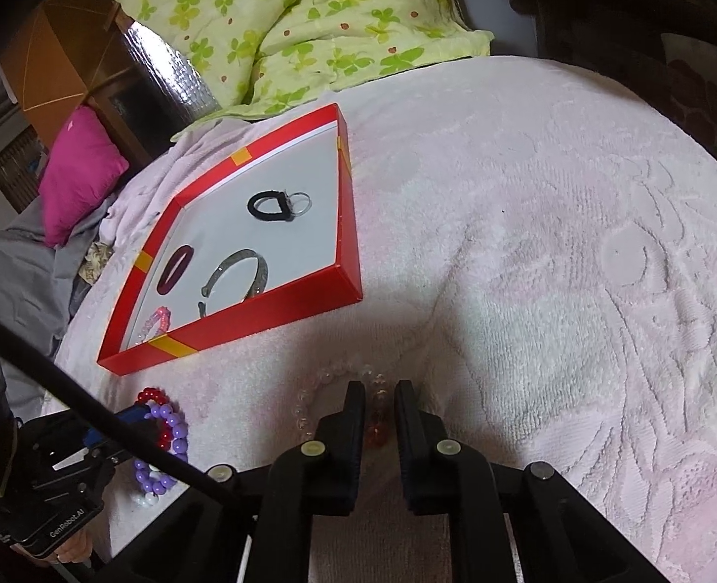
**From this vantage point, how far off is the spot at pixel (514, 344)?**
11.6 cm

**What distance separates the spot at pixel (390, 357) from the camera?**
13.4 cm

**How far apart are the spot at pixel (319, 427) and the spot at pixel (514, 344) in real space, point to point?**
8.6 cm

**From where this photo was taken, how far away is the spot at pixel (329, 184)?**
23.6 cm

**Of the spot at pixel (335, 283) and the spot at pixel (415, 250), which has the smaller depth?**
the spot at pixel (335, 283)

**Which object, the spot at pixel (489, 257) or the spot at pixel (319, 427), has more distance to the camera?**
the spot at pixel (489, 257)

